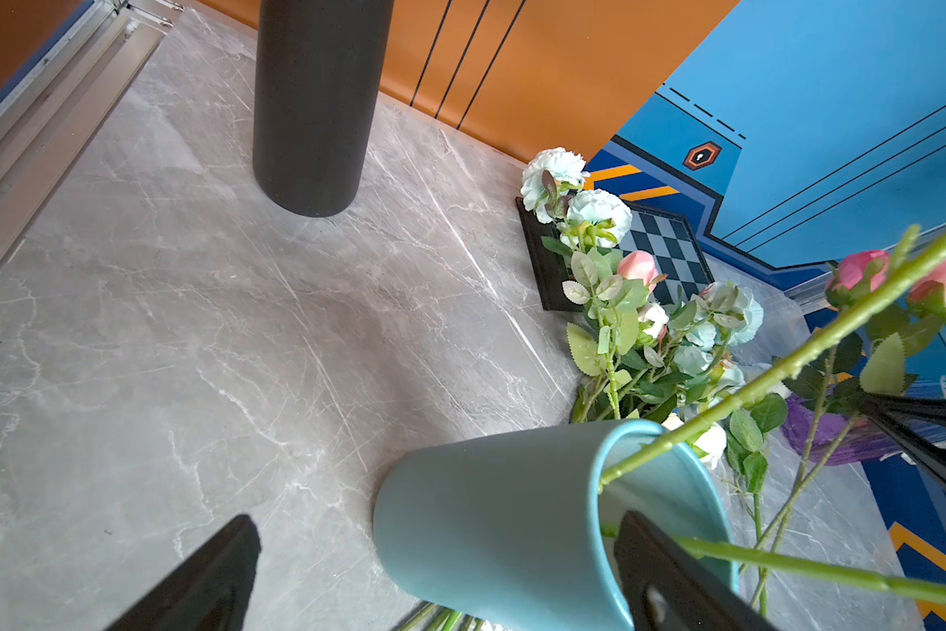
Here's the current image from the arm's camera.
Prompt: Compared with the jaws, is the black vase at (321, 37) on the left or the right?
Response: Left

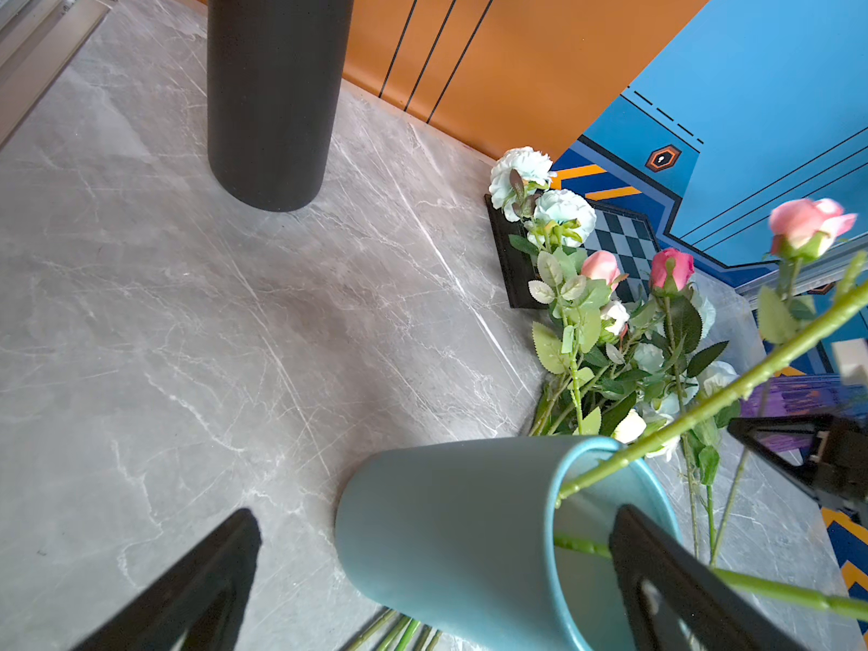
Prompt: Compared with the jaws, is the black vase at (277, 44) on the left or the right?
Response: Left

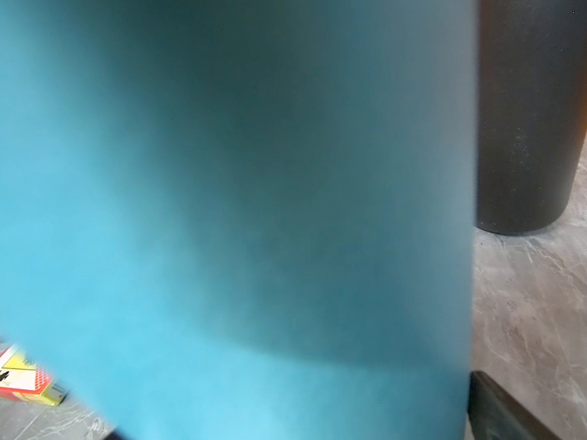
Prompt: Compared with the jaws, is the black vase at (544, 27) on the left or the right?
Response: Right

